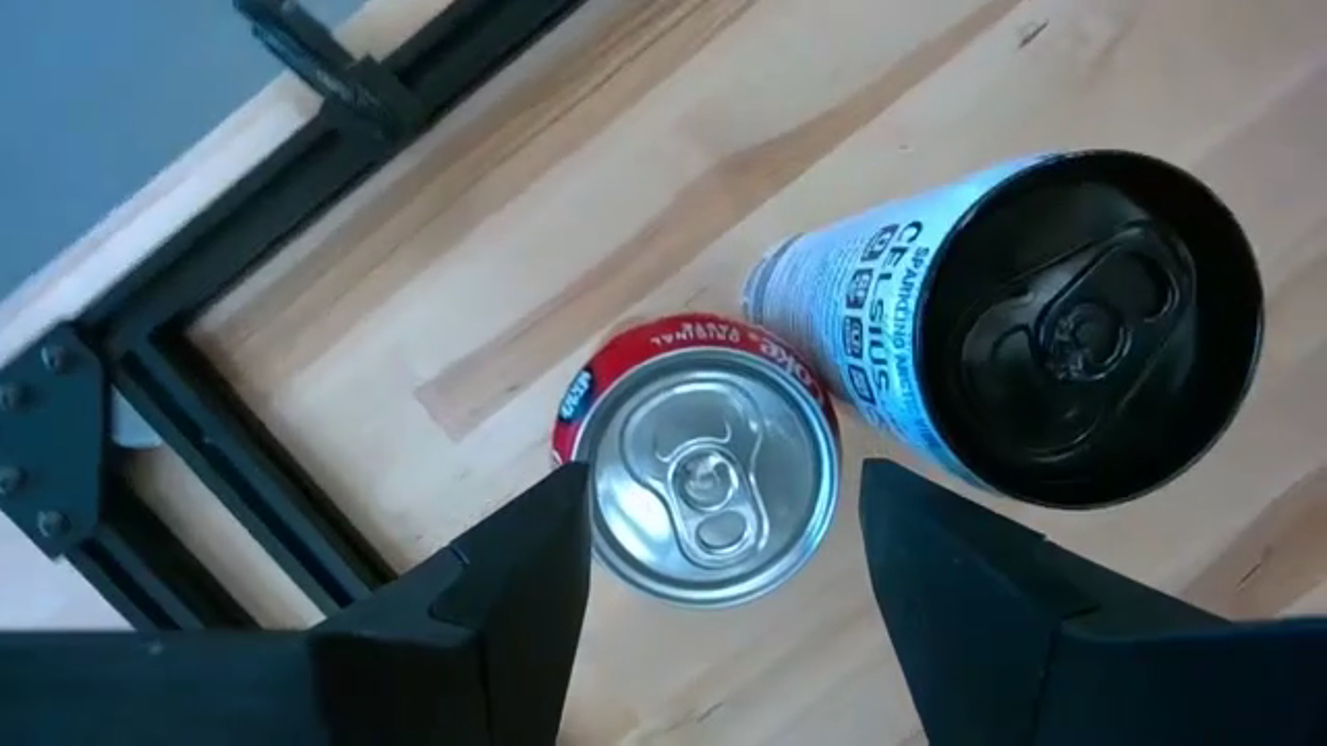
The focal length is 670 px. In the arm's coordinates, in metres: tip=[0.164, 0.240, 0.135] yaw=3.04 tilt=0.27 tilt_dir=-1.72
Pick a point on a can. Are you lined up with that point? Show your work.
Can: pixel (697, 423)
Where the gripper would land: (718, 466)
Offset right in the picture: about -0.004 m
Offset up in the picture: about 0.009 m
Picture right, in the arm's axes = (cos(yaw), sin(yaw)) = (cos(3.04), sin(3.04)) = (-0.995, 0.101)
Picture up, in the arm's axes = (-sin(yaw), cos(yaw)) = (-0.101, -0.995)
Move = offset right * picture right + offset up * picture up = -0.004 * (-0.995, 0.101) + 0.009 * (-0.101, -0.995) = (0.003, -0.009) m
Goal = tip + move = (0.164, 0.240) + (0.003, -0.009) = (0.167, 0.231) m
Distance to move = sqrt(0.003^2 + (-0.009)^2) = 0.009 m
Lined up (within 0.02 m)? 0.009 < 0.02, so yes
